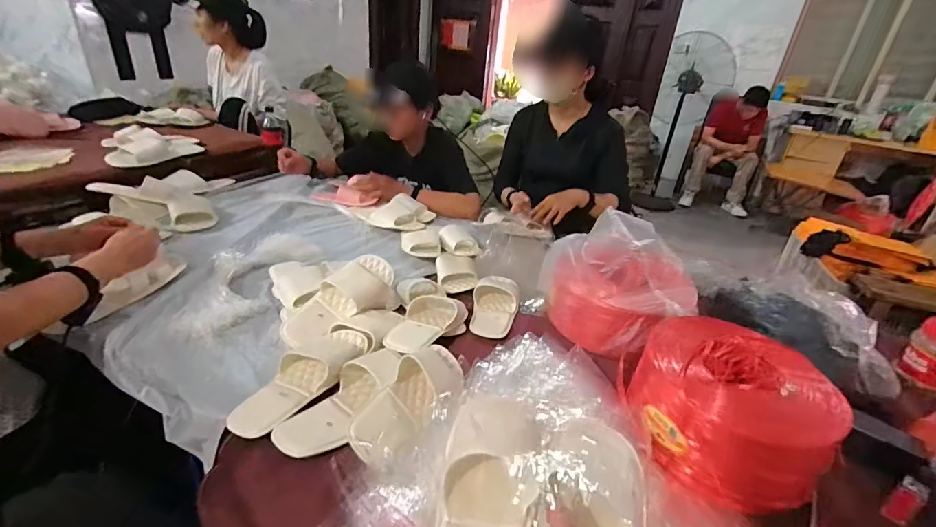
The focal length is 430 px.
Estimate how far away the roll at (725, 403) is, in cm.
65.4
